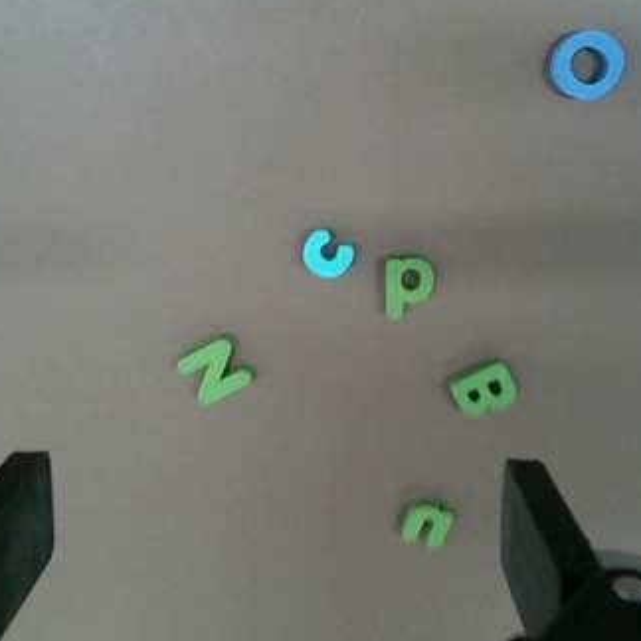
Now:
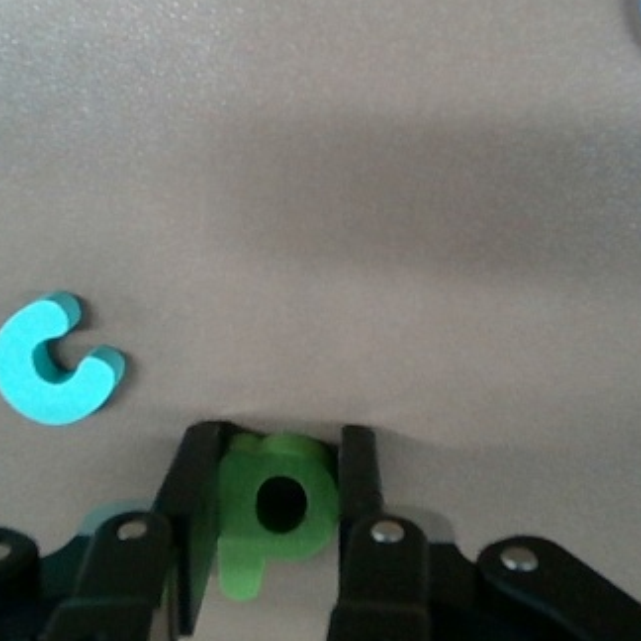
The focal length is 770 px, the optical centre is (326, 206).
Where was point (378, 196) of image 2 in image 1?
[455, 156]
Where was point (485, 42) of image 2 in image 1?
[491, 93]
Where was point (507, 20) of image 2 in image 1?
[499, 84]
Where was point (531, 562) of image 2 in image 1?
on the gripper
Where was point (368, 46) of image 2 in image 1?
[447, 99]
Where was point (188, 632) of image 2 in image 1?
on the gripper
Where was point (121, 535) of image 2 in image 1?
on the gripper
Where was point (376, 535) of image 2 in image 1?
on the gripper
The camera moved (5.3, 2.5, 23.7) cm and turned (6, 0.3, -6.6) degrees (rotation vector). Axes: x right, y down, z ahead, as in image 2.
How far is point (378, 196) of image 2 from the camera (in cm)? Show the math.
Match in image 1: (455, 156)
Lens distortion: small
Corrected for the turn = (455, 156) rotated by (-6, -0.3, 6.6) degrees = (451, 251)
Parallax in x = 451 − 378 = 73 px
Pixels from centre = 451 − 326 = 125 px
Depth = (focal length × move right − pixels from centre × move ahead) / parallax = (770 × 5.3 − 125 × 23.7) / 73 = (4081 − 2962.5) / 73 = 1118.5 / 73 = 15.3 cm
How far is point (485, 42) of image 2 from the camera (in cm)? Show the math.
Match in image 1: (491, 93)
Lens distortion: small
Corrected for the turn = (491, 93) rotated by (-6, -0.3, 6.6) degrees = (493, 194)
Parallax in y = 194 − 42 = 152 px
Pixels from centre = 194 − 206 = -12 px
Depth = (focal length × move down − pixels from centre × move ahead) / parallax = (770 × 2.5 − (-12) × 23.7) / 152 = (1925 − (-284.4)) / 152 = 2209.4 / 152 = 14.5 cm
